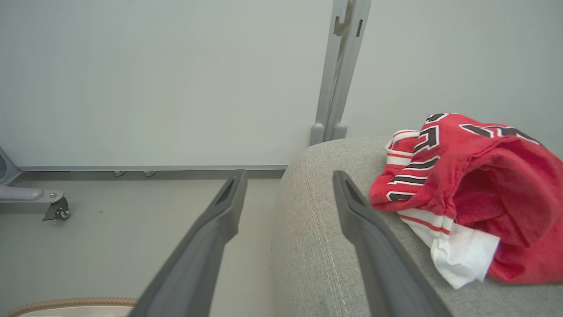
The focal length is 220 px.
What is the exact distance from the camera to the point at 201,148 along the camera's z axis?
64.3 cm

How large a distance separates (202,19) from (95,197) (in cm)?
62.2

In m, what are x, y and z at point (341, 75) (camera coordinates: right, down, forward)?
(0.153, -0.210, 0.547)

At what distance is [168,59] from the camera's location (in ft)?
1.61

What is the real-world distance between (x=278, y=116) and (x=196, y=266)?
0.56m

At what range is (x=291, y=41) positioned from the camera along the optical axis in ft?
1.60

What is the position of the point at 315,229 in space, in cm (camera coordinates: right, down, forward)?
(4.0, 8.1, 24.5)

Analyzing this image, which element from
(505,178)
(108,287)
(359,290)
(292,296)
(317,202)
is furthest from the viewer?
(108,287)

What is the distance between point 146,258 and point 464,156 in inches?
25.10

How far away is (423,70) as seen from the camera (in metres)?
0.55

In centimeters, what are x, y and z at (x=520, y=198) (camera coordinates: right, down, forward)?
(17.3, 2.9, 14.8)

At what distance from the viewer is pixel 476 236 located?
0.534ft

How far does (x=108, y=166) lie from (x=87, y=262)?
281mm

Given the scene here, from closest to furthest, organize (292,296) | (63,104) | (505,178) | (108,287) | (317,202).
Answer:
(505,178), (292,296), (317,202), (108,287), (63,104)

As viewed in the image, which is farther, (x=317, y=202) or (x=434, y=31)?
(x=434, y=31)

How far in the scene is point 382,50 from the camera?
0.52 metres

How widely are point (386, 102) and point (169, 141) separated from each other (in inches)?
24.50

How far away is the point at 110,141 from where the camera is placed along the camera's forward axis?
0.60 meters

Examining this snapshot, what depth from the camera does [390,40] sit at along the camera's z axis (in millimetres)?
500

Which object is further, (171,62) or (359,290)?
(171,62)

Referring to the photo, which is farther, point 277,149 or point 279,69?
point 277,149

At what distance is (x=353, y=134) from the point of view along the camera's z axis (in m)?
0.66

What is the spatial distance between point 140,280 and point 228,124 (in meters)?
0.43
